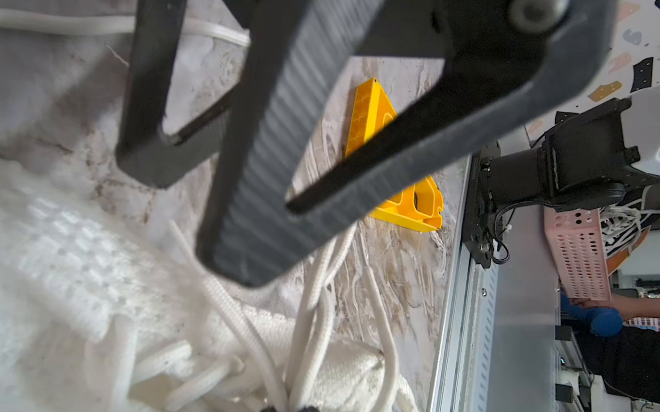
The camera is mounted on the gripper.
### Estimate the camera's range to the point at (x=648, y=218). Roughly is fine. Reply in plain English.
Looking through the camera, the point at (x=648, y=218) is about 0.74 m away.

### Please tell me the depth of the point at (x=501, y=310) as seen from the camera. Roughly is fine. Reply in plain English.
The z-distance from the camera to the point at (x=501, y=310) is 0.46 m.

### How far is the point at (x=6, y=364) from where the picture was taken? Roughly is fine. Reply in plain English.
The distance between the lens and the point at (x=6, y=364) is 0.06 m.

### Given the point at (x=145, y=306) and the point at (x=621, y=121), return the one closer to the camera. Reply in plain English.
Comparing the point at (x=145, y=306) with the point at (x=621, y=121), the nearer to the camera is the point at (x=145, y=306).

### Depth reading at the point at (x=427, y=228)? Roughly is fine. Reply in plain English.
The distance from the camera to the point at (x=427, y=228) is 0.30 m.

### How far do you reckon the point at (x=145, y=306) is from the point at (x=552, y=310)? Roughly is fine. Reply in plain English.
The estimated distance from the point at (x=552, y=310) to the point at (x=145, y=306) is 0.85 m.

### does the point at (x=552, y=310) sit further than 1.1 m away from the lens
no

